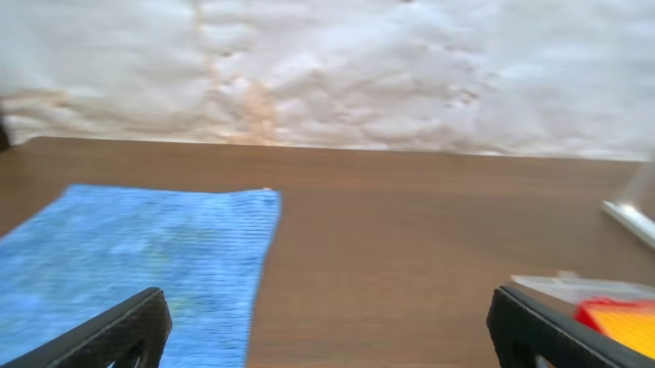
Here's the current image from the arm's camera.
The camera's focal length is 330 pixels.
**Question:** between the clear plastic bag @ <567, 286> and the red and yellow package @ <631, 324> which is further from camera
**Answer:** clear plastic bag

